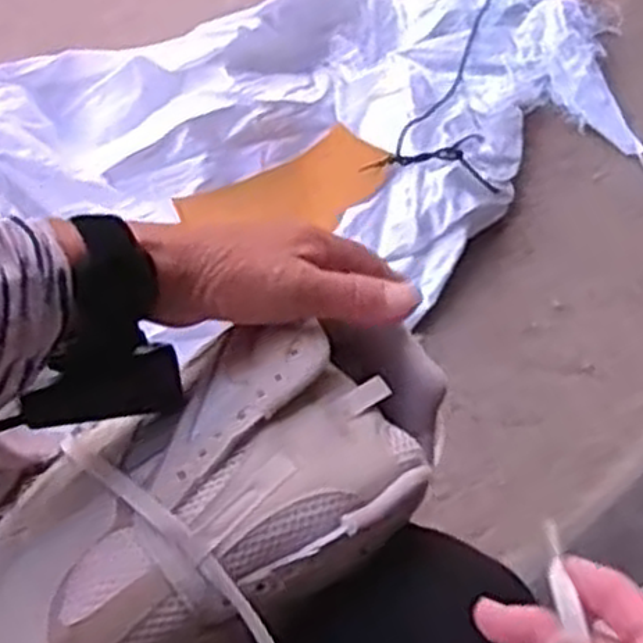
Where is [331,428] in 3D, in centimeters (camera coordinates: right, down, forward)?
(0.4, 4.6, 43.4)

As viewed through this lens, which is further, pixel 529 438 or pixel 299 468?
pixel 529 438

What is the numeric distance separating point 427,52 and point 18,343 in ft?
2.718

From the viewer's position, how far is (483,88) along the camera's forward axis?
1.070 m

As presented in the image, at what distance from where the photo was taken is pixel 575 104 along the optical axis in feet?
3.591

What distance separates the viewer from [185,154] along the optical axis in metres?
1.027

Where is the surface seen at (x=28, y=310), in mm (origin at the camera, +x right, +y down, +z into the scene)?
(-113, -5, 377)

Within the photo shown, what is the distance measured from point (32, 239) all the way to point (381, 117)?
70.8 centimetres

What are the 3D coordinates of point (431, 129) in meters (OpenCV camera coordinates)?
(0.115, -0.202, 1.019)

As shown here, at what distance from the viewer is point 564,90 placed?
3.600 feet

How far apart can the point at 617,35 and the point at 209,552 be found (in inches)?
37.32

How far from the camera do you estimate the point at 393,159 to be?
0.973 metres

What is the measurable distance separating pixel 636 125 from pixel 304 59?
1.262ft

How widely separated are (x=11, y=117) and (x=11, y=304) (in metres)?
0.696

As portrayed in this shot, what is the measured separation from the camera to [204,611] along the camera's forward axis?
408 millimetres

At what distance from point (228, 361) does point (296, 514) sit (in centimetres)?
8.3

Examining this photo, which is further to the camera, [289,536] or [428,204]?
[428,204]

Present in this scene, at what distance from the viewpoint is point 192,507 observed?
414mm

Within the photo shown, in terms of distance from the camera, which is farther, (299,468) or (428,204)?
(428,204)

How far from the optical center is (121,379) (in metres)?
0.440

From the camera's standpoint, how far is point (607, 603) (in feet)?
1.191
